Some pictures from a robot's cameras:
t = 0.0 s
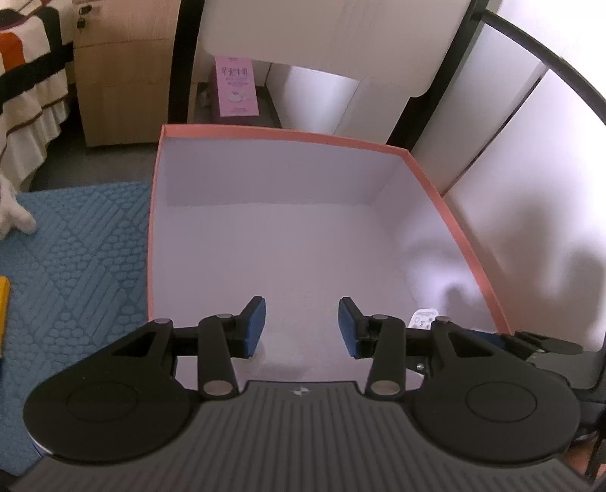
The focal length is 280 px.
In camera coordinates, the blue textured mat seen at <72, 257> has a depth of 0.24 metres.
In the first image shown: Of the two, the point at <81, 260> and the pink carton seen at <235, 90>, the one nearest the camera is the point at <81, 260>.
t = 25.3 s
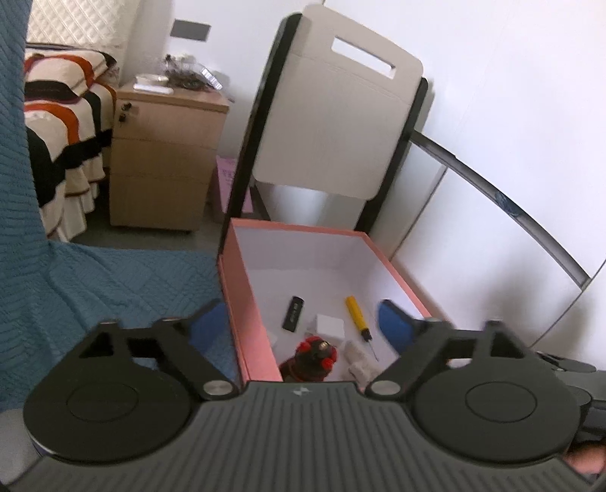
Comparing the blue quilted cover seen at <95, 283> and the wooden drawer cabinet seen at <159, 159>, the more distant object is the wooden drawer cabinet.
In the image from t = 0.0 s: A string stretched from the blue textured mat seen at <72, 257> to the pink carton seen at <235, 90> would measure 0.93 metres.
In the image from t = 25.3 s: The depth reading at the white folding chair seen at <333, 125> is 0.49 metres.
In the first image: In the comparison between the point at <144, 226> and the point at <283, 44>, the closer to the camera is the point at <283, 44>.
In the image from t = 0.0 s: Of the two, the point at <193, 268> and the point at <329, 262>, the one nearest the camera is the point at <193, 268>.
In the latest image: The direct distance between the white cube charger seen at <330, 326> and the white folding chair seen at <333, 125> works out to 0.36 metres.
